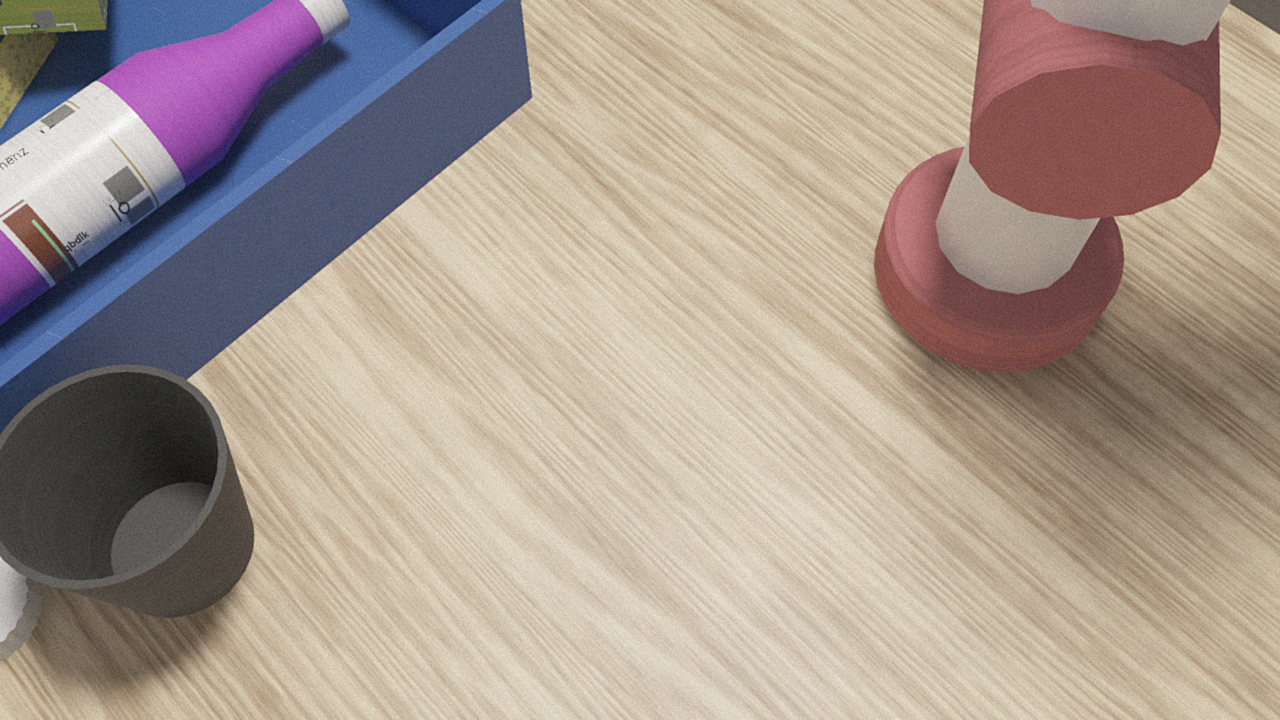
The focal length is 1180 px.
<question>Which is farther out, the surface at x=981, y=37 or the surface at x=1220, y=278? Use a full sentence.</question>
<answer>Between the surface at x=981, y=37 and the surface at x=1220, y=278, the more distant from the lens is the surface at x=1220, y=278.</answer>
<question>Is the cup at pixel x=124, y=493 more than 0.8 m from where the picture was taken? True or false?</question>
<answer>false</answer>
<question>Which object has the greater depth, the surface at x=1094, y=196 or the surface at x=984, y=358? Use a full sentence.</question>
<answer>Comparing the surface at x=984, y=358 and the surface at x=1094, y=196, the more distant object is the surface at x=984, y=358.</answer>
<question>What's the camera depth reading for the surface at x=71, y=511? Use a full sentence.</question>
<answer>The range from the camera to the surface at x=71, y=511 is 0.465 m.</answer>
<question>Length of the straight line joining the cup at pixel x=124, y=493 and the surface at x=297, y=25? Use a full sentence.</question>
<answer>The distance from the cup at pixel x=124, y=493 to the surface at x=297, y=25 is 0.237 m.</answer>
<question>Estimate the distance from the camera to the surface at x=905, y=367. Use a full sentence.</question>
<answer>From the viewpoint of this photo, the surface at x=905, y=367 is 0.534 m away.</answer>
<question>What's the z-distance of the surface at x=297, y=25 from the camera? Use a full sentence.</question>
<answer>Relative to the camera, the surface at x=297, y=25 sits at a depth of 0.573 m.</answer>
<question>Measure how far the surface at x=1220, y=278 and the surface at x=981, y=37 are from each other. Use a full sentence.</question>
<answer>The surface at x=1220, y=278 and the surface at x=981, y=37 are 0.213 m apart.</answer>
